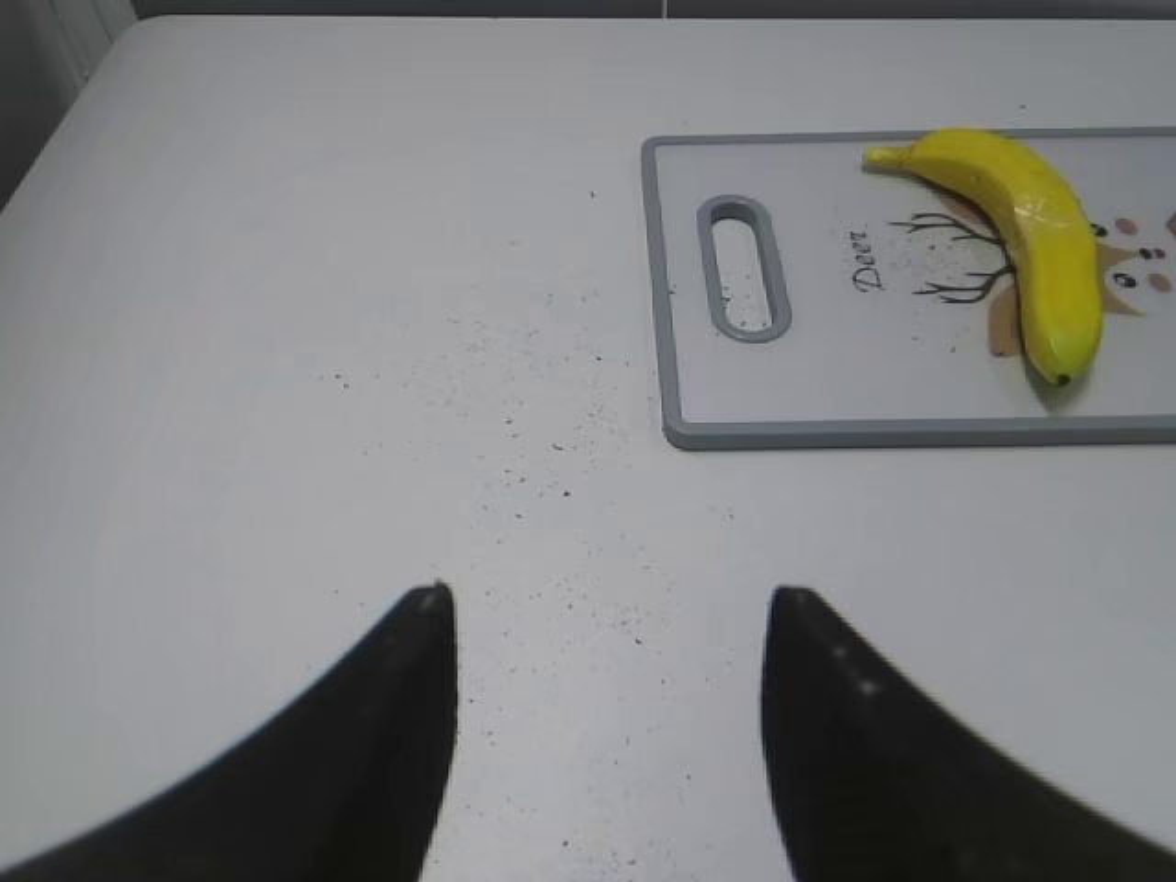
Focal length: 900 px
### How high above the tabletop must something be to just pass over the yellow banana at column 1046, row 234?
about 0.039m

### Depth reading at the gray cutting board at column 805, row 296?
about 0.458m

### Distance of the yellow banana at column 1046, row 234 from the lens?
about 0.442m

